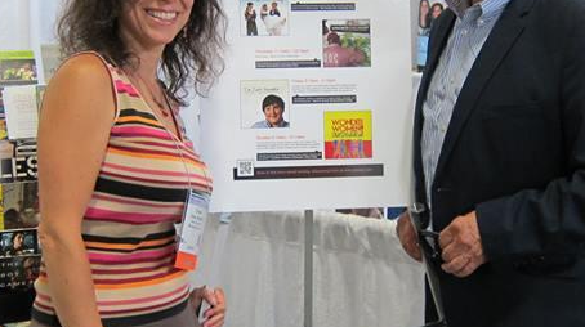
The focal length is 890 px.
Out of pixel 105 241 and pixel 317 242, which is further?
pixel 317 242

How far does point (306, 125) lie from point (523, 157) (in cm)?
65

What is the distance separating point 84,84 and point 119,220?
0.22 m

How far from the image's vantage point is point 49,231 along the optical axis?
1.38 metres

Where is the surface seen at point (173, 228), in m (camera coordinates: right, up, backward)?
(-0.20, -0.11, -1.50)

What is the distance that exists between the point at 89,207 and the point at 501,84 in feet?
2.34

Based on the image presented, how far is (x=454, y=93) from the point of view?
162 centimetres

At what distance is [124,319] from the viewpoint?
1.46 meters

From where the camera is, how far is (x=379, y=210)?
3687mm

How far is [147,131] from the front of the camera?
4.70 feet

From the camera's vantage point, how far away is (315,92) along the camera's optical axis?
80.5 inches

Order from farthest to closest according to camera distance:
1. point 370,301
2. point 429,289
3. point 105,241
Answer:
1. point 370,301
2. point 429,289
3. point 105,241

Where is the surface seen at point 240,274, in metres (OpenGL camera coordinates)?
(-0.15, -0.33, -2.62)

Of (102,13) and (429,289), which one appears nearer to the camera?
(102,13)

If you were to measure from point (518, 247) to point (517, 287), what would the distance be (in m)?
0.12

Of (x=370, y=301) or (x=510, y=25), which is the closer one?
(x=510, y=25)

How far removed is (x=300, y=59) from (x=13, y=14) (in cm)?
164

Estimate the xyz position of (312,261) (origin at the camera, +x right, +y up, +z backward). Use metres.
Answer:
(0.05, -0.25, -2.30)

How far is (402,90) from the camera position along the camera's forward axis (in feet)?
6.75

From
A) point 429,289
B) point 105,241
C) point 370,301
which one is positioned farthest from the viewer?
point 370,301

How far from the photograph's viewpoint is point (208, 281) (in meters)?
2.70

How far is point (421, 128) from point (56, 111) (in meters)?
0.83

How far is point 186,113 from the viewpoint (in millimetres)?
3450
